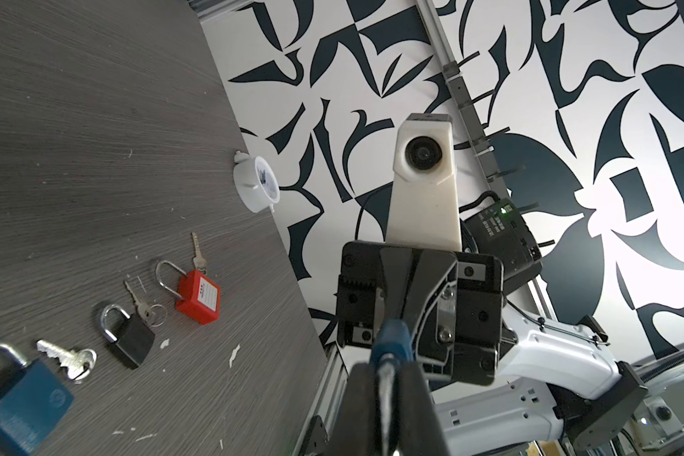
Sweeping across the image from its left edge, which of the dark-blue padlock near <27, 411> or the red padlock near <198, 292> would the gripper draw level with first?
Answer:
the dark-blue padlock
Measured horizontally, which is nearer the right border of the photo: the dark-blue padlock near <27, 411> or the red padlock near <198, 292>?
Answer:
the red padlock
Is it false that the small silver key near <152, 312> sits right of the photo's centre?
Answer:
yes
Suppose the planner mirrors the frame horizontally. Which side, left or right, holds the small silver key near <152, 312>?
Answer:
right
